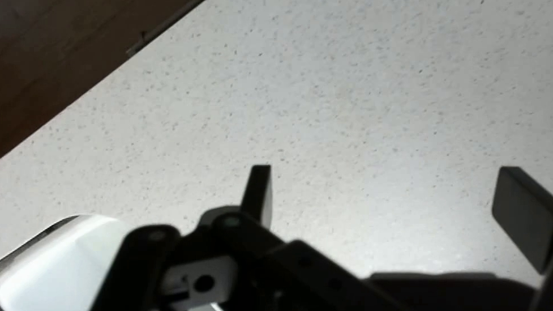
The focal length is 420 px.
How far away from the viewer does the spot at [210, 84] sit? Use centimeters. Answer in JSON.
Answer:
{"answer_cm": 44.0}
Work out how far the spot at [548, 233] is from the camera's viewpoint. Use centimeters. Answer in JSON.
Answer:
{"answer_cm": 12.2}
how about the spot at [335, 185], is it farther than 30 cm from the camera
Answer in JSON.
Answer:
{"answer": true}
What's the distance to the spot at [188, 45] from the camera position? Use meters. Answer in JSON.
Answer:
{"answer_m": 0.426}
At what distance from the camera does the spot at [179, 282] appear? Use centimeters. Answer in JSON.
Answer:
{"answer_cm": 11.3}
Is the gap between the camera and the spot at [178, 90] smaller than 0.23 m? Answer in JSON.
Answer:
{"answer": false}
